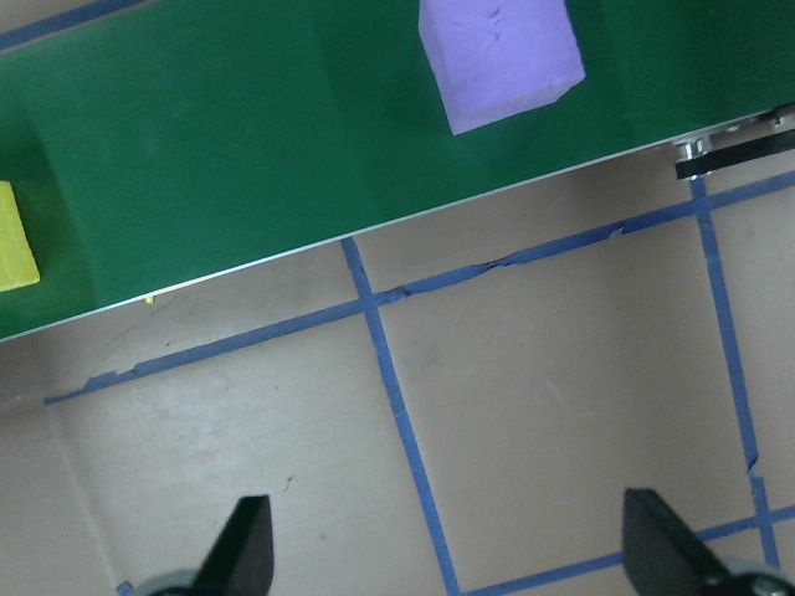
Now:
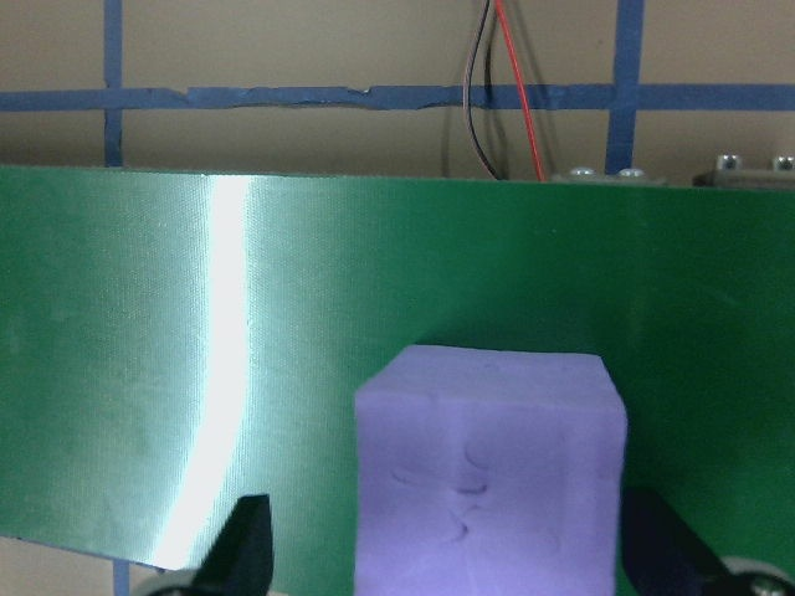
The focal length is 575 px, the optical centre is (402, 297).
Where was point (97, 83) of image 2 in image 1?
out of view
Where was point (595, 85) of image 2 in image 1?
out of view
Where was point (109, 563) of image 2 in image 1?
[356, 320]
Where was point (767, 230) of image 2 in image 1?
out of view
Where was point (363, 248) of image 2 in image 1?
out of view
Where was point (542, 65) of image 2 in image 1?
out of view
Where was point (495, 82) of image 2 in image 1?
out of view
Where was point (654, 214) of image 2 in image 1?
out of view
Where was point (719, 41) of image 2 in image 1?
out of view
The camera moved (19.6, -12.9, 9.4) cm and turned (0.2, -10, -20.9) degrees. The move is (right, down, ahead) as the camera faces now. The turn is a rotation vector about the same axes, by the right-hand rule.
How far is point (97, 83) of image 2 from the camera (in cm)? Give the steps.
Match in image 1: out of view, so can't triangulate
Depth by eye: about 29.0 cm
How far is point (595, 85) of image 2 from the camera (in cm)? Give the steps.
Match in image 1: out of view, so can't triangulate
Depth by eye: about 23.7 cm
